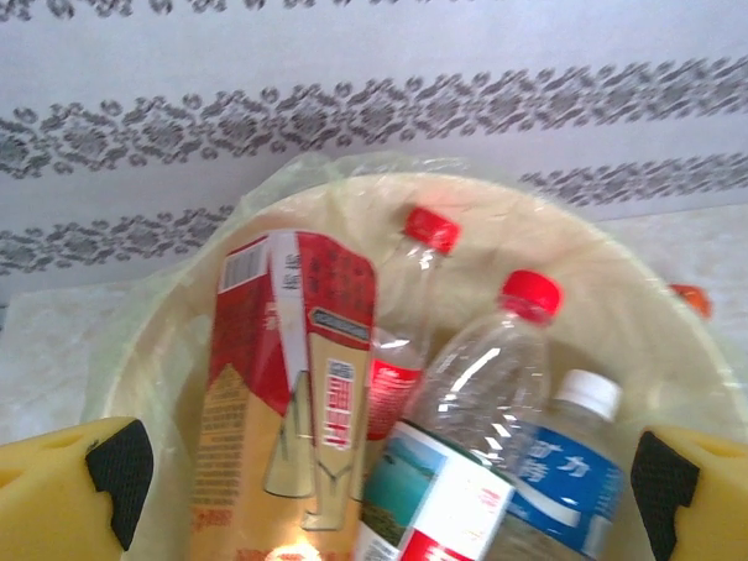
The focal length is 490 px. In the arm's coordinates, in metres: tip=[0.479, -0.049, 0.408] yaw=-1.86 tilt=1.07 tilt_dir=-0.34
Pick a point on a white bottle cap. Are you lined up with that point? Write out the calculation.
White bottle cap: pixel (586, 388)
Spot straight below the gripper: (363, 526)
Gap right in the picture ≈ 0.123 m
Gap up in the picture ≈ 0.075 m
Picture right, in the arm's axes = (cos(yaw), sin(yaw)) = (cos(-1.86), sin(-1.86)) = (-0.285, -0.958)
Picture up, in the arm's axes = (-sin(yaw), cos(yaw)) = (0.958, -0.285)
Move = gap right × picture right + gap up × picture up = 0.123 × (-0.285, -0.958) + 0.075 × (0.958, -0.285) = (0.037, -0.139) m
Goal = tip + move = (0.479, -0.049) + (0.037, -0.139) = (0.516, -0.188) m
Length of the move = √(0.037² + (-0.139)²) = 0.144 m
Lined up (within 0.02 m)? 0.144 ≥ 0.02, so no
